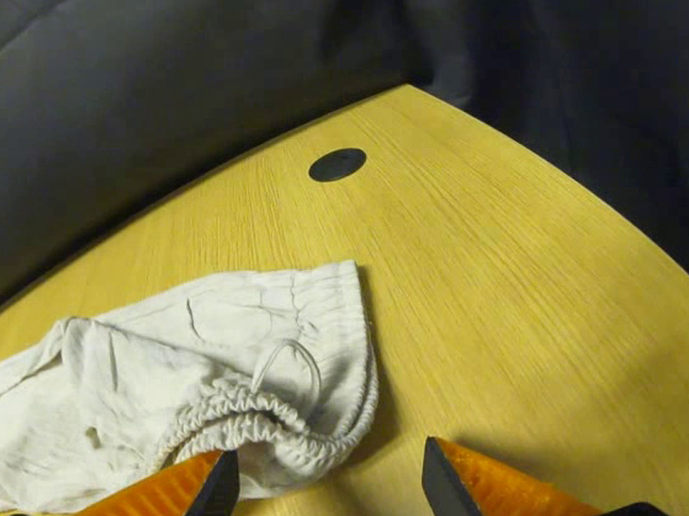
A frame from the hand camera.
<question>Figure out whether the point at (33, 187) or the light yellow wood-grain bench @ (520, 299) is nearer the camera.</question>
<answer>light yellow wood-grain bench @ (520, 299)</answer>
